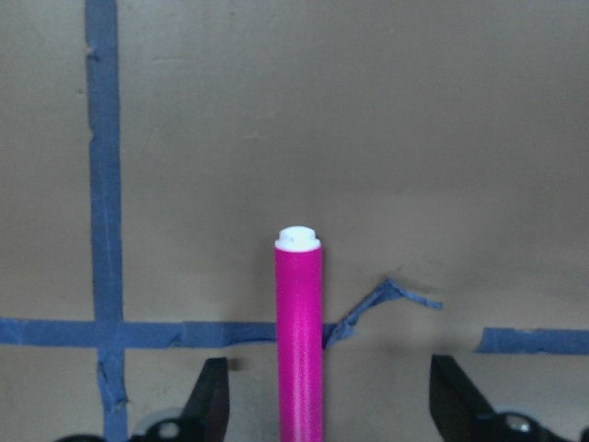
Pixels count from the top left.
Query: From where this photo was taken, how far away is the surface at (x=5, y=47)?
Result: Depth: 136 mm.
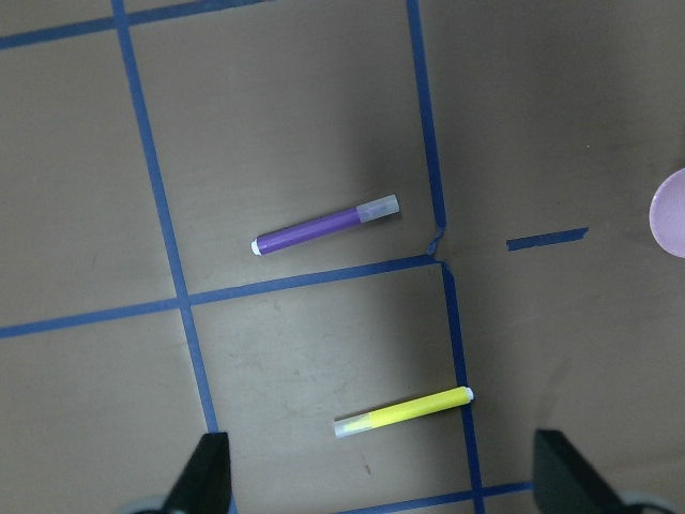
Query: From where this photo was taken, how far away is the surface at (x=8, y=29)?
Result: Depth: 408 mm.
